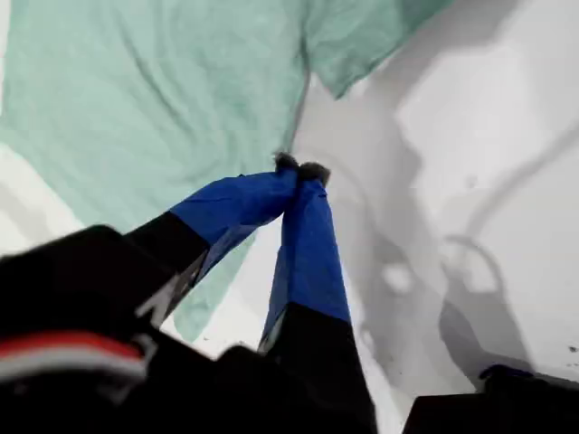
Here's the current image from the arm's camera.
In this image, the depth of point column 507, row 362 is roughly 248 mm.
